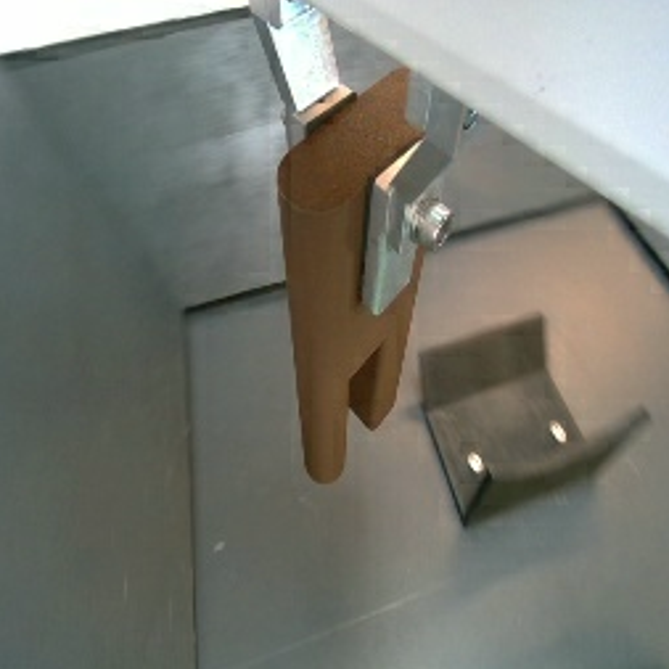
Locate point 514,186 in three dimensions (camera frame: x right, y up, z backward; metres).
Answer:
(0.203, 0.126, -0.471)

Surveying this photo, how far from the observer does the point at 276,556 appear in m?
0.315

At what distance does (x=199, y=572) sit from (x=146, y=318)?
176mm

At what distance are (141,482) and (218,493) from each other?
62mm

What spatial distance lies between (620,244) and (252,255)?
403mm

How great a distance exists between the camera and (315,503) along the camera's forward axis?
1.095ft

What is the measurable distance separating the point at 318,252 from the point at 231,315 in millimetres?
312

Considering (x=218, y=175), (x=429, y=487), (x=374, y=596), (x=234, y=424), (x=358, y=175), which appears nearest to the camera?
(x=358, y=175)

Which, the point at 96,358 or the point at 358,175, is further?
the point at 96,358

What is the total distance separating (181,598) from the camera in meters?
0.287

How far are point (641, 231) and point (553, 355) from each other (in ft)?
0.580

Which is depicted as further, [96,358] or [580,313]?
[580,313]

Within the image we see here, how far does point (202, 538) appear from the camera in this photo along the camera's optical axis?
32.2 cm

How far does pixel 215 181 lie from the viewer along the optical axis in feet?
1.354

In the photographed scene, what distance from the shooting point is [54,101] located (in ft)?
1.352

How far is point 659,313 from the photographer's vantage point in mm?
418

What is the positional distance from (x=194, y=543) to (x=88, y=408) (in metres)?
0.110

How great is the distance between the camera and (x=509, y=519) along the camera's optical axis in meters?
0.326

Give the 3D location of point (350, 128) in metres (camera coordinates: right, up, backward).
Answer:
(0.005, 0.050, -0.133)

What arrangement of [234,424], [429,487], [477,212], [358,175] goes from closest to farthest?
[358,175] → [429,487] → [234,424] → [477,212]

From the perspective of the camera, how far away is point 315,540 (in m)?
0.320

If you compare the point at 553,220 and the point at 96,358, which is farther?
the point at 553,220

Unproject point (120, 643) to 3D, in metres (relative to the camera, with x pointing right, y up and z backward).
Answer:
(-0.131, -0.142, -0.246)
